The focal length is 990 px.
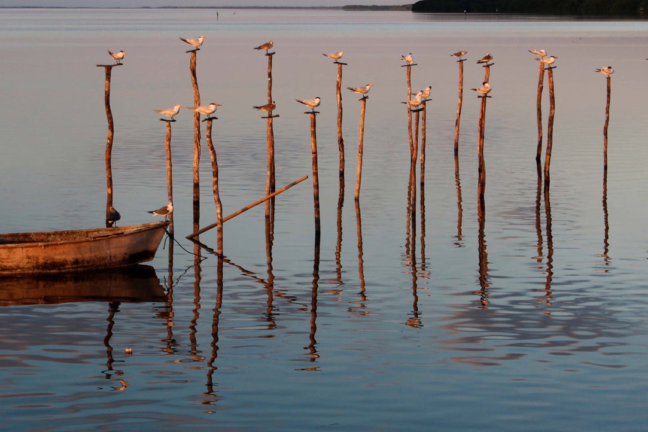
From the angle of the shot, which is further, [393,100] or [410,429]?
[393,100]

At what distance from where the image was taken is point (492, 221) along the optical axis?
24946 mm

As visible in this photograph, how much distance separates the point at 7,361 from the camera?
1422cm

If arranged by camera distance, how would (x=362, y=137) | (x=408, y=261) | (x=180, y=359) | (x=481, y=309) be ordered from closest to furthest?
(x=180, y=359), (x=481, y=309), (x=408, y=261), (x=362, y=137)

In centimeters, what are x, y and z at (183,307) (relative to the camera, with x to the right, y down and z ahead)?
(-251, 163, 1766)

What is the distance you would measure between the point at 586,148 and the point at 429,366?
25.1m

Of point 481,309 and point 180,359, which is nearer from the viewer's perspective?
point 180,359

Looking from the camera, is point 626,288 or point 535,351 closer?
point 535,351

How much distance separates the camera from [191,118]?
45.2 m

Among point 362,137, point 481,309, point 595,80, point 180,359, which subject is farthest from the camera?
point 595,80

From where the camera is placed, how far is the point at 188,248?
22.4 metres

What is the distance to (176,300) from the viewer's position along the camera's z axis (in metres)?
18.2

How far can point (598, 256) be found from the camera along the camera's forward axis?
21522 mm

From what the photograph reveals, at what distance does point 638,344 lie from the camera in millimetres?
15357

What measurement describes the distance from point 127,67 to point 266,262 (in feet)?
193

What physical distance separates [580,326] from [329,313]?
4.13m

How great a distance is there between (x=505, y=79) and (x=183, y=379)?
2221 inches

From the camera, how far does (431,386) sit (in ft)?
44.2

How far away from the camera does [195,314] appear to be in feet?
56.2

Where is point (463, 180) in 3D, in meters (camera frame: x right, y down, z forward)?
(4.27, -1.08, 30.64)

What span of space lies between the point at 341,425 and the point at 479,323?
16.7ft

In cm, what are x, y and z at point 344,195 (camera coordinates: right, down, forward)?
(59, -57, 2813)

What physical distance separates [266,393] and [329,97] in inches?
1694
